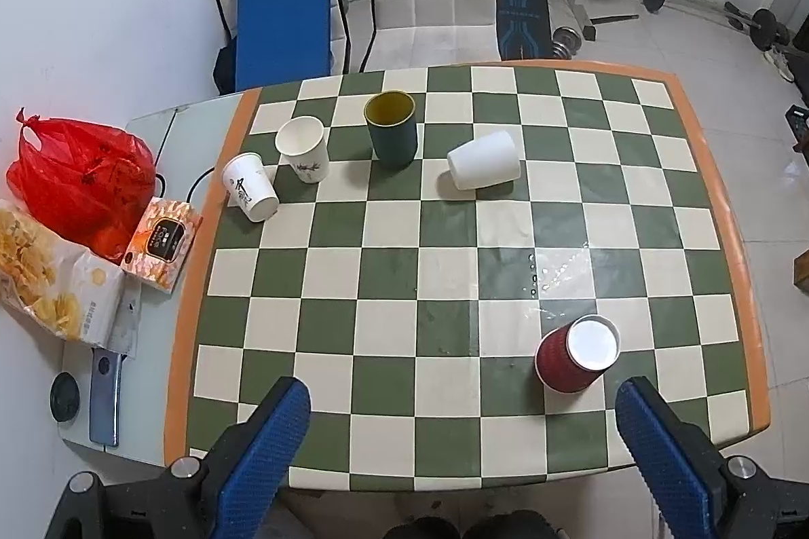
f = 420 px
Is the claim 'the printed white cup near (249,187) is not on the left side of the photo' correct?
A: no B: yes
A
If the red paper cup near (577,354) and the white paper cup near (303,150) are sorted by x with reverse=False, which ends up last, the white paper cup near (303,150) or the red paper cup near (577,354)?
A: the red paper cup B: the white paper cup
A
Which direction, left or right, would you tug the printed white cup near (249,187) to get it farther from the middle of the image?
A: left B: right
A
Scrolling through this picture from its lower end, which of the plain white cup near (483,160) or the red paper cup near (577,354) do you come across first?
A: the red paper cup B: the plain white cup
A
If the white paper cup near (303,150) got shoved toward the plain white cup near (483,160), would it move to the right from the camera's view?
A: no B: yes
B
